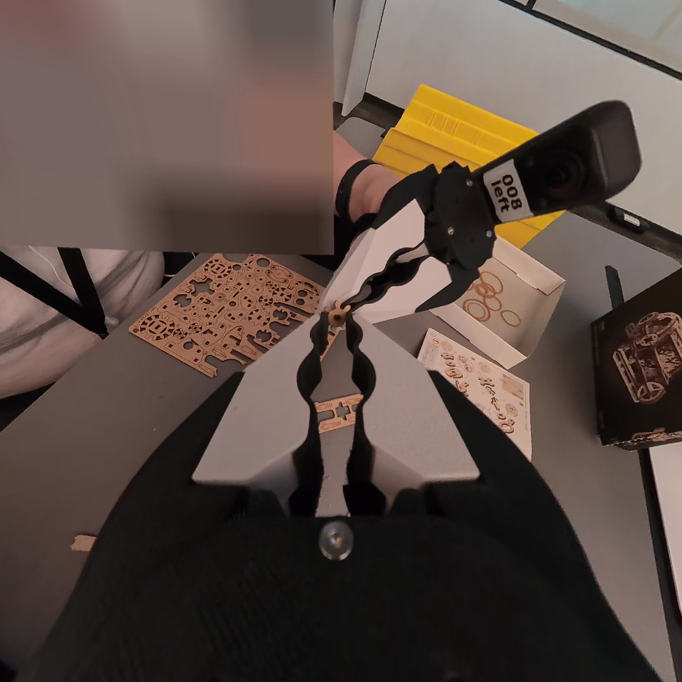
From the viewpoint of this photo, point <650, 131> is 195.9 centimetres away.
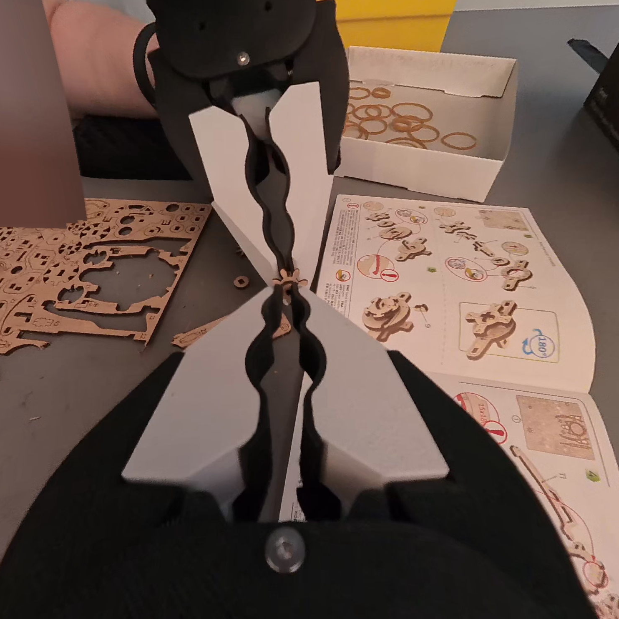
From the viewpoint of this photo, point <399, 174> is 27.0 centimetres away.
